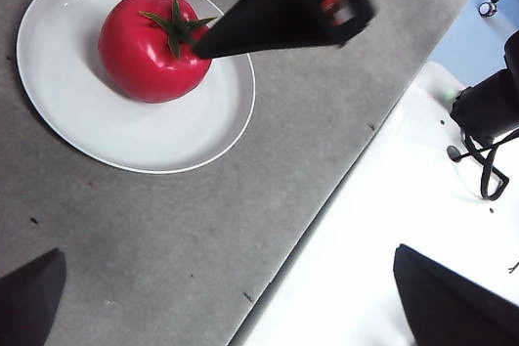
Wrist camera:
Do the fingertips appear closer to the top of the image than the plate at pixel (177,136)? No.
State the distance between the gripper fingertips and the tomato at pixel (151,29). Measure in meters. Around 0.227 m, I'd say.
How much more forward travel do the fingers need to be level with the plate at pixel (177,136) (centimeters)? 23.1 cm from the fingertips.
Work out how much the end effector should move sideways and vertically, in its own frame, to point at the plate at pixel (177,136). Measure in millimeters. Move 44 mm to the left and 41 mm down.
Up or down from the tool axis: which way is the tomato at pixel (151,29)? It's up in the gripper's frame.
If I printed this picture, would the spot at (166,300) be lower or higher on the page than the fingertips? The spot at (166,300) is lower in the picture.
